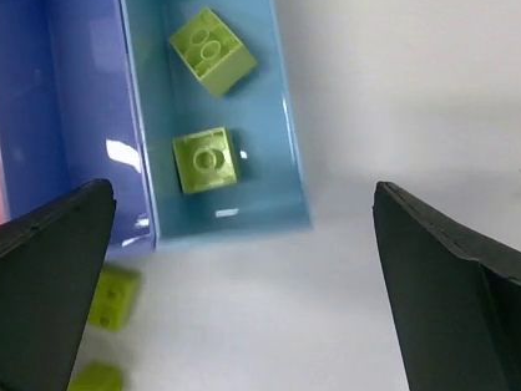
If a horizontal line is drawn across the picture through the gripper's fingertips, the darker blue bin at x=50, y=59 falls above it.
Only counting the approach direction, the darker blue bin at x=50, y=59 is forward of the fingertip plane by 15 cm.
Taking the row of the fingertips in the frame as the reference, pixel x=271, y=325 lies below it.
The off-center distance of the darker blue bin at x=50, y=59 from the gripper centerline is 13 cm left.
